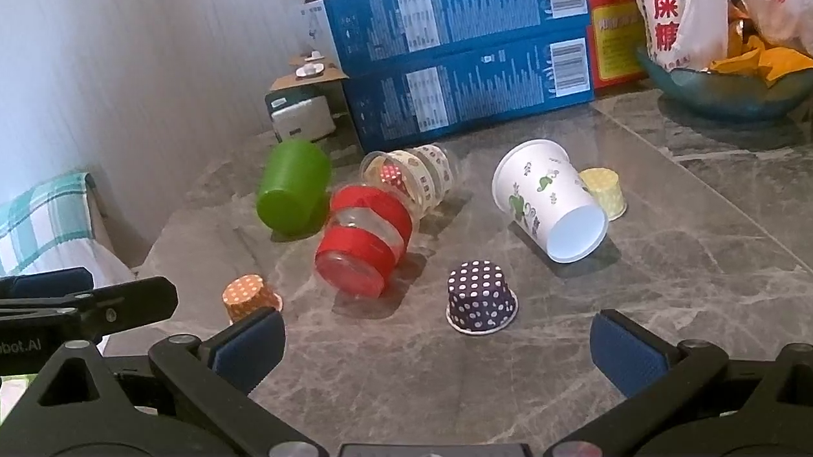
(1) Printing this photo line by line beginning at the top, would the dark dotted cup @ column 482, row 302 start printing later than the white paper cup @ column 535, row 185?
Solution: yes
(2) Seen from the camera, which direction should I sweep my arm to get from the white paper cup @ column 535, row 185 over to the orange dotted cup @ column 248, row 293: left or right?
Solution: left
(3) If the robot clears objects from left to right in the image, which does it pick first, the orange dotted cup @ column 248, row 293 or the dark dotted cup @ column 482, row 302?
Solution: the orange dotted cup
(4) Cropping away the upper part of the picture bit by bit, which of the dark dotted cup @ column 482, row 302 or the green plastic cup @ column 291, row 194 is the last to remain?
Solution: the dark dotted cup
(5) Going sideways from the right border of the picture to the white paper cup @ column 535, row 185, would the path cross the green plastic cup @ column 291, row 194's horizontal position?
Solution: no
